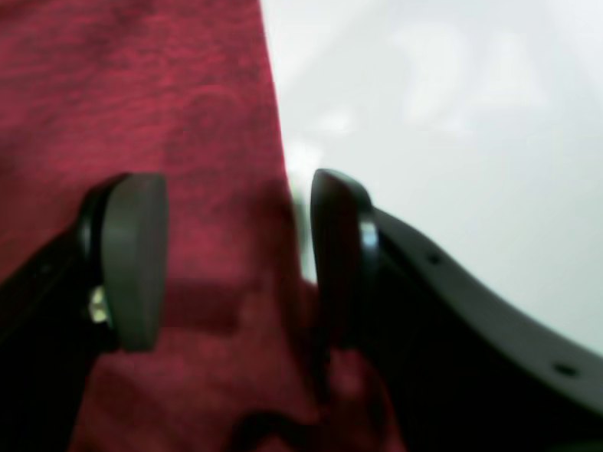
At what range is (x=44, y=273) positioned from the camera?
0.07 m

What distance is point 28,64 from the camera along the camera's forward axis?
0.12 m

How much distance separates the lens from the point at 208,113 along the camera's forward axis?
5.00 inches

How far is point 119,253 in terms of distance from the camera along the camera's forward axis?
78 millimetres
